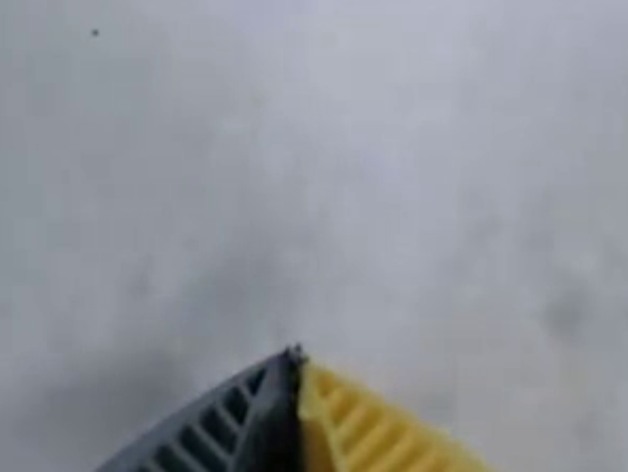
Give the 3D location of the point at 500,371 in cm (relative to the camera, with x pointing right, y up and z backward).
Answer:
(2.7, -1.9, -13.6)

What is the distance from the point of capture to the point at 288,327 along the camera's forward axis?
13.6cm

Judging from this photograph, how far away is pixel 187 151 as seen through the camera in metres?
0.14

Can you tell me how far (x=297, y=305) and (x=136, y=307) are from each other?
0.02m

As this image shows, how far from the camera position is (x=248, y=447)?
10.7 centimetres

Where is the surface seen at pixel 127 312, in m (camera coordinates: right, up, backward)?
(-0.026, -0.011, -0.135)

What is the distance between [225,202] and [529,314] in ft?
0.15

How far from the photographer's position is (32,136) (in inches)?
5.35

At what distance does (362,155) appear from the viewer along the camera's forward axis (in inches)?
5.39

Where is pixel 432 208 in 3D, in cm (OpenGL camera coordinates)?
(1.7, 0.4, -13.7)

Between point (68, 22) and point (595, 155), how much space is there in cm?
7.8

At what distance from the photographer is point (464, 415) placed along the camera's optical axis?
136 mm

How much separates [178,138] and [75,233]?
0.77 inches

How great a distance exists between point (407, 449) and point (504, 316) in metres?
0.04

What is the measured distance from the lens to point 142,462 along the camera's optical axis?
4.05 inches

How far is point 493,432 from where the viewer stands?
5.35 inches

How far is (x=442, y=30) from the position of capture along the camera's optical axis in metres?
0.14

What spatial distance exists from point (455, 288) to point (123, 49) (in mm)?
58
